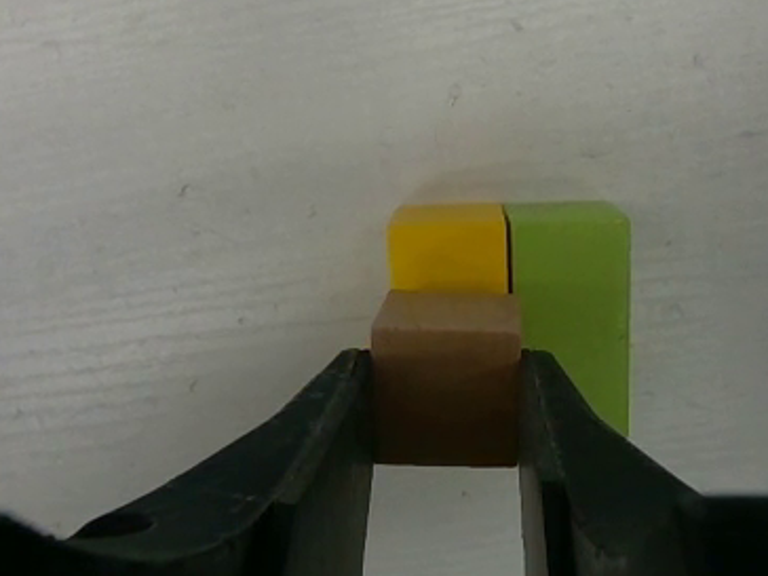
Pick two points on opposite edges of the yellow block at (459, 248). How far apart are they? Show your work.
Actual span ≈ 2.4 cm
Opposite edges: (389, 248), (507, 248)
Apparent span = 507 − 389 = 118 px
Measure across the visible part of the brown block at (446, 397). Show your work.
Actual span ≈ 3.2 cm
Opposite edges: (446, 294), (446, 465)
Apparent span = 465 − 294 = 171 px
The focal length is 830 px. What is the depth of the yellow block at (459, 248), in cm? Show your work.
Depth = focal length × actual span / apparent span = 830 × 2.4 / 118 = 16.9 cm
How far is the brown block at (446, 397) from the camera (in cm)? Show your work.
Depth = focal length × actual span / apparent span = 830 × 3.2 / 171 = 15.5 cm
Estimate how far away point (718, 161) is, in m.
0.189
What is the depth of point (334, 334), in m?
0.196
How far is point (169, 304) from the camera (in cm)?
19.4
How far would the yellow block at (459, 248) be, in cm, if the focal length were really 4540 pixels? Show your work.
Depth = focal length × actual span / apparent span = 4540 × 2.4 / 118 = 92.3 cm
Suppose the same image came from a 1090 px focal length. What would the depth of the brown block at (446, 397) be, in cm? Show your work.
Depth = focal length × actual span / apparent span = 1090 × 3.2 / 171 = 20.4 cm
